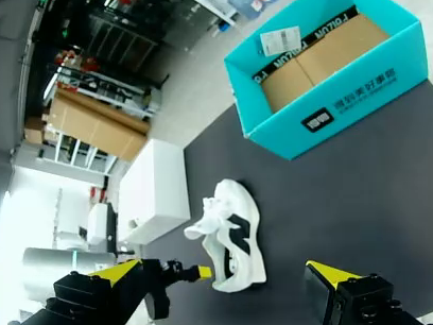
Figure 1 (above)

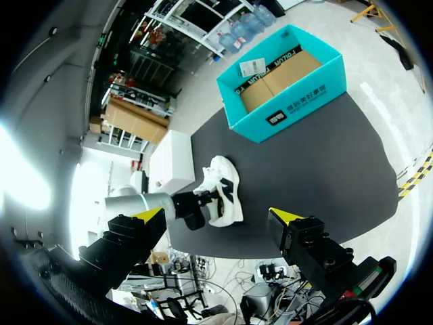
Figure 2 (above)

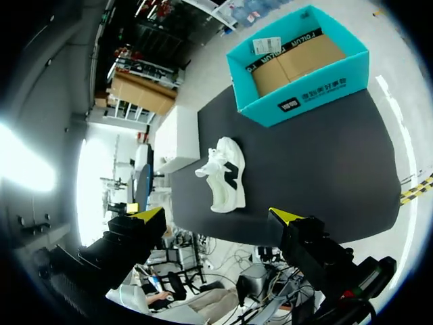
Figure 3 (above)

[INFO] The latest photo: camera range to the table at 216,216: 61.9 cm
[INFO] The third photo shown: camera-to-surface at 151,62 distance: 263.9 cm
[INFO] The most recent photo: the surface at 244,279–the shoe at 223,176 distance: 105.8 cm
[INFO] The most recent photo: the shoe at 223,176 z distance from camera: 48.9 cm
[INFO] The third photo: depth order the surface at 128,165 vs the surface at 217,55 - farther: the surface at 128,165
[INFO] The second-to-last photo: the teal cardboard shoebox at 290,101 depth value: 33.0 cm
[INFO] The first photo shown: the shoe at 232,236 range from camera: 48.6 cm
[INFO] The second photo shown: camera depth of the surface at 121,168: 424.6 cm
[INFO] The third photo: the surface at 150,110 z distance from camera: 346.1 cm
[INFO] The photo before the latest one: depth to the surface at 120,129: 400.3 cm
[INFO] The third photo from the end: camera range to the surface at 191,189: 79.1 cm
